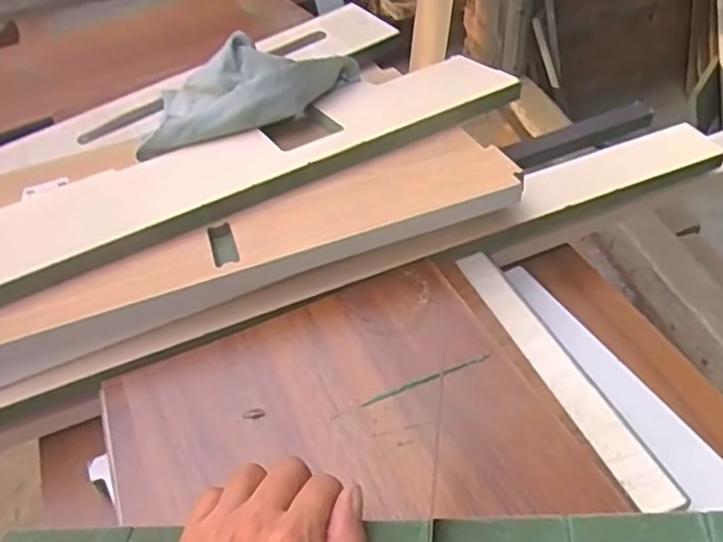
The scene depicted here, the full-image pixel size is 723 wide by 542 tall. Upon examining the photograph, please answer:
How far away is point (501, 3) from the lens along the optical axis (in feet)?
5.611

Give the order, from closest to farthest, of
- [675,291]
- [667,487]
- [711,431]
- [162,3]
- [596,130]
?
[667,487] → [711,431] → [596,130] → [162,3] → [675,291]

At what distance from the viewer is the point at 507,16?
170.5 centimetres

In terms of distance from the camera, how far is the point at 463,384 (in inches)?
16.42

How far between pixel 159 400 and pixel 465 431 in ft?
0.656

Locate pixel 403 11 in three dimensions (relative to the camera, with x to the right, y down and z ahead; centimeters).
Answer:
(13.3, -81.6, 204.8)

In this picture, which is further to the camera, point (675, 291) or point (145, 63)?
point (675, 291)

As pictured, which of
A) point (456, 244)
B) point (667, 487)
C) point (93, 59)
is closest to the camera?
point (667, 487)

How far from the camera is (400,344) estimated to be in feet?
1.450

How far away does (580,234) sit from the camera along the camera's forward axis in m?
1.385

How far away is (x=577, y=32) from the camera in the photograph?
83.16 inches

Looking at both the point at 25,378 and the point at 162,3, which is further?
the point at 162,3

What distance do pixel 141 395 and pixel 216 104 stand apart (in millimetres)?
261

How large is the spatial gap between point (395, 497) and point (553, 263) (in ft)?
0.875

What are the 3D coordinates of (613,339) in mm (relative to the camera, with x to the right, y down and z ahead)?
(189, 52, 489)

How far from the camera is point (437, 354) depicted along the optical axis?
433 mm

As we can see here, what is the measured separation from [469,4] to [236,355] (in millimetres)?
1718

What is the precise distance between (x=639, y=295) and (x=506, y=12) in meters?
0.856

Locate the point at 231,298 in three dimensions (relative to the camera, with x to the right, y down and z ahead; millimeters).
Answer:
(-94, 20, 472)

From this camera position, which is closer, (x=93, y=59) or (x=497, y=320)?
(x=497, y=320)

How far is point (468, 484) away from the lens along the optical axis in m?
0.373

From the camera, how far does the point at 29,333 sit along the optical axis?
424 mm

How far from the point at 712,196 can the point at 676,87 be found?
623 millimetres
